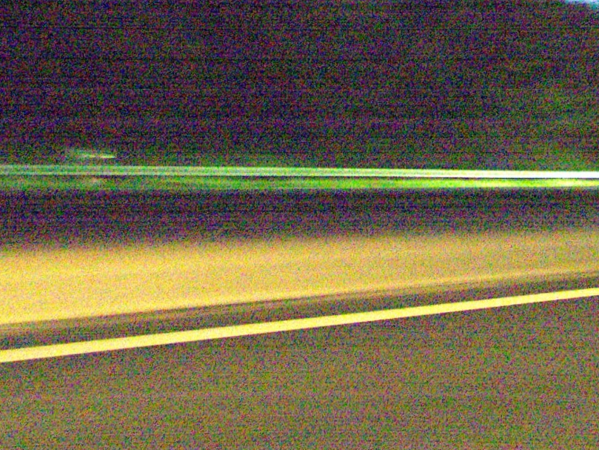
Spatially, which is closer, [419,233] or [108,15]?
[419,233]

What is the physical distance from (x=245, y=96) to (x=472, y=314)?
2697 centimetres

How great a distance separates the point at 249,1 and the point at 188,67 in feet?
14.5

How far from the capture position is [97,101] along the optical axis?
1120 inches

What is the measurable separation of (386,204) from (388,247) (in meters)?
0.73

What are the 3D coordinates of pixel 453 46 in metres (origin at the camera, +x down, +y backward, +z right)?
(-9.76, -40.49, 8.78)

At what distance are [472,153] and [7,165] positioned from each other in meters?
22.7

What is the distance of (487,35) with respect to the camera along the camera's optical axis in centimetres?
3978

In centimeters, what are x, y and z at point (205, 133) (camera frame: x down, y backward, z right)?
(-387, -3200, -410)

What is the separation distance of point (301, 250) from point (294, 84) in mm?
26025

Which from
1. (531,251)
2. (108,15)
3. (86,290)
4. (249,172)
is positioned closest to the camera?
(86,290)

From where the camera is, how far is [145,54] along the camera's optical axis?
1155 inches

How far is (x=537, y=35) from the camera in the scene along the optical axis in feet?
129

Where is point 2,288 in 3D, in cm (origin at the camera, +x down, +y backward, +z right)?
(51, -646, -254)

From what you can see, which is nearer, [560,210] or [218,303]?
[218,303]

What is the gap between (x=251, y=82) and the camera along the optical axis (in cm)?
3245

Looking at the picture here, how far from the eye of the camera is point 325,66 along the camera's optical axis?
3510 centimetres

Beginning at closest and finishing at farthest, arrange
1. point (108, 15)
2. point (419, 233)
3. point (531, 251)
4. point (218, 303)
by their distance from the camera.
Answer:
point (218, 303), point (419, 233), point (531, 251), point (108, 15)

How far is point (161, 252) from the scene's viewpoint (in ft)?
23.3

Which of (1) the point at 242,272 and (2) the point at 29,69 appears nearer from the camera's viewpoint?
(1) the point at 242,272

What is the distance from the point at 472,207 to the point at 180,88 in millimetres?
22876

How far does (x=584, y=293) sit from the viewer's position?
25.9 feet

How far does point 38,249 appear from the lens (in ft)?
21.7
